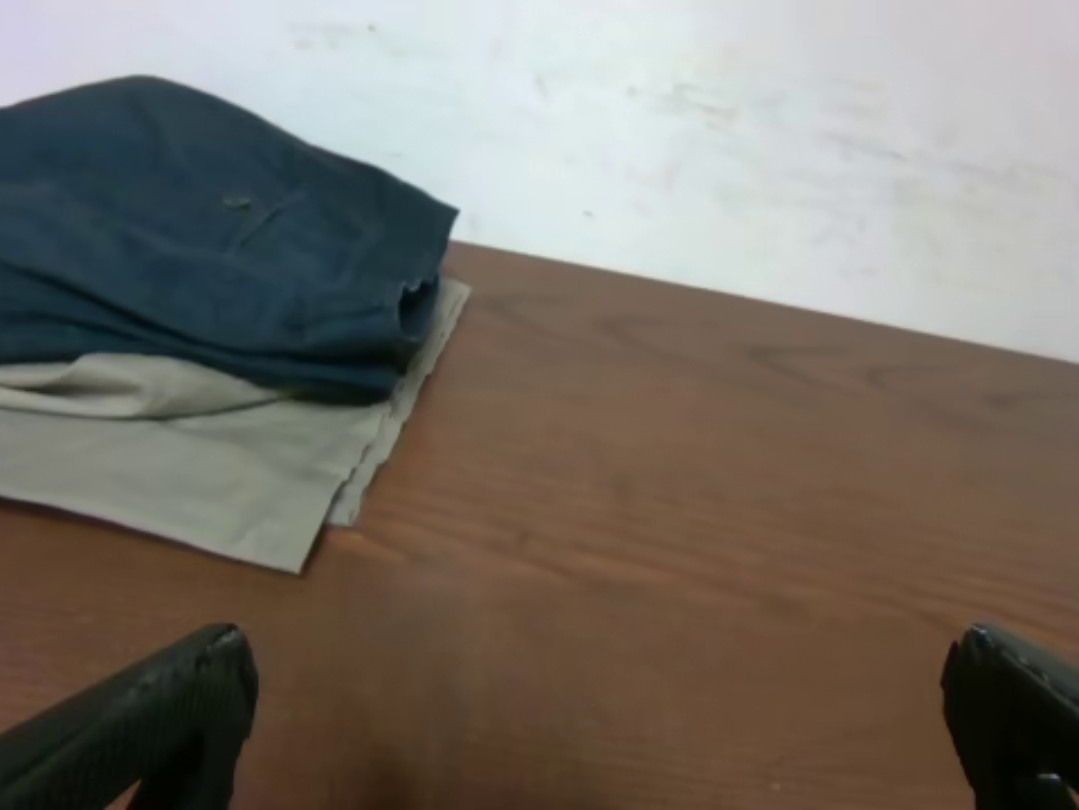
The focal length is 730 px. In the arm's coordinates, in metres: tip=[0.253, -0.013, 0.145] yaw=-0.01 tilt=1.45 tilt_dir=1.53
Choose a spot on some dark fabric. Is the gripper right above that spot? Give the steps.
Dark fabric: at (113, 221)
Where the gripper would land: below the image
Gap right in the image ≈ -0.210 m
Gap up in the image ≈ 0.257 m
Image right, in the arm's axes = (cos(yaw), sin(yaw)) = (cos(-0.01), sin(-0.01)) = (1.000, -0.010)
Image up, in the arm's axes = (-sin(yaw), cos(yaw)) = (0.010, 1.000)
Move = gap right × image right + gap up × image up = -0.210 × (1.000, -0.010) + 0.257 × (0.010, 1.000) = (-0.207, 0.259) m
New position = tip + move = (0.253, -0.013) + (-0.207, 0.259) = (0.046, 0.246) m
Length of the move = √((-0.207)² + 0.259²) = 0.332 m
Lined up (within 0.02 m)? 0.332 ≥ 0.02, so no
